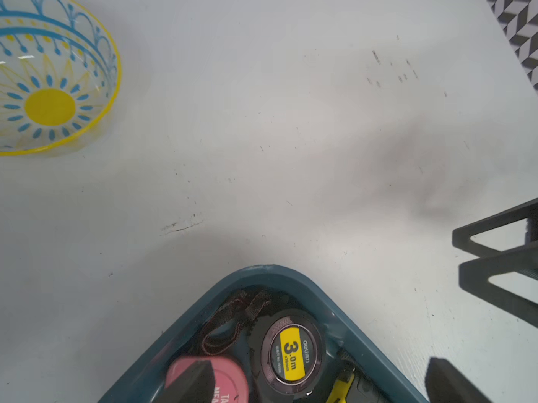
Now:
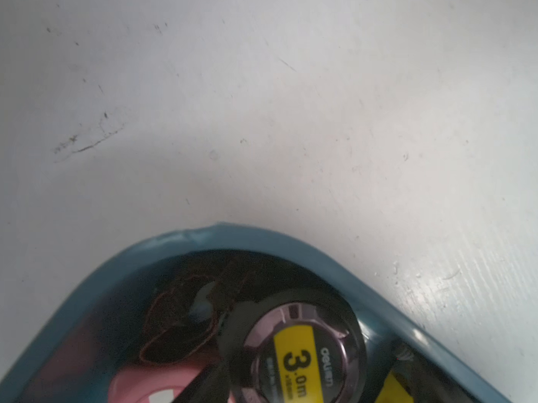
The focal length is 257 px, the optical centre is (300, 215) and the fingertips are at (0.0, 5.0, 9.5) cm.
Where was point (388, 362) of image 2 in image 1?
[336, 373]
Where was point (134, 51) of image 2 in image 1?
[216, 187]
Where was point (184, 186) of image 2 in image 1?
[229, 256]
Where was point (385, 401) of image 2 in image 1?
[333, 397]
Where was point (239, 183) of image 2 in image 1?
[258, 257]
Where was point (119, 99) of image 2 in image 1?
[203, 208]
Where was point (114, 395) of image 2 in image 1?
[173, 374]
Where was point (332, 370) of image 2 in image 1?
[308, 353]
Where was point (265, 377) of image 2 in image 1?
[274, 357]
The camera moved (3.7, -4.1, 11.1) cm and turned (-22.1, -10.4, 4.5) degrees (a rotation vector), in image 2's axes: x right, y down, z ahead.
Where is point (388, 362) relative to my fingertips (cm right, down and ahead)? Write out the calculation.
In image 1: (336, 373)
Lens distortion: small
With the camera's turn undone = (336, 373) rotated by (22.1, 10.4, -4.5) degrees = (385, 257)
Parallax in y = 257 − 362 = -105 px
Pixels from centre = 257 − 215 = 42 px
Depth = (focal length × move down − pixels from centre × move ahead) ÷ parallax = (257 × (-4.1) − 42 × 11.1) ÷ (-105) = (-1053.7 − 466.2) ÷ (-105) = -1519.9 ÷ (-105) = 14.5 cm
Right of the camera ≈ 4.9 cm
Down from the camera ≈ 7.7 cm
Offset = (right, down, depth) − fingertips = (4.9, 7.7, 14.5) − (0.0, 5.0, 9.5) = (4.9, 2.7, 5.0) cm
Would the fingertips close on that exact spot? no
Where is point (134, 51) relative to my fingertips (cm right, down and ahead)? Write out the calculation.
In image 1: (216, 187)
Lens distortion: small
With the camera's turn undone = (216, 187) rotated by (22.1, 10.4, -4.5) degrees = (253, 86)
Parallax in x = 253 − 134 = 119 px
Pixels from centre = 253 − 300 = -47 px
Depth = (focal length × move right − pixels from centre × move ahead) ÷ parallax = (257 × 3.7 − (-47) × 11.1) ÷ 119 = (950.9 − (-521.7)) ÷ 119 = 1472.6 ÷ 119 = 12.4 cm
Right of the camera ≈ -8.1 cm
Down from the camera ≈ -7.5 cm
Offset = (right, down, depth) − fingertips = (-8.1, -7.5, 12.4) − (0.0, 5.0, 9.5) = (-8.1, -12.5, 2.9) cm
Would the fingertips close on that exact spot? no
